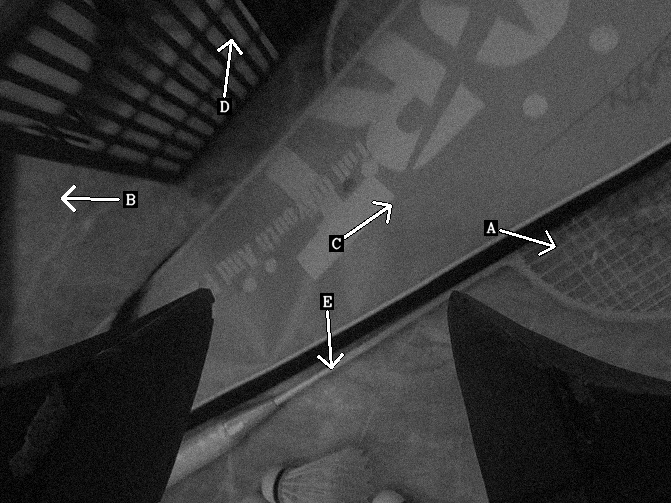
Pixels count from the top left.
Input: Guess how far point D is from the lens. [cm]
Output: 29.6
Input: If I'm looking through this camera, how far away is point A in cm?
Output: 29.1
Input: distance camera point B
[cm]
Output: 42.1
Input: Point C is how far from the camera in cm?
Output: 28.8
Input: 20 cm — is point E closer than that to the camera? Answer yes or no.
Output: No
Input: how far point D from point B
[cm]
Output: 26.3
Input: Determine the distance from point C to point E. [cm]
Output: 12.9
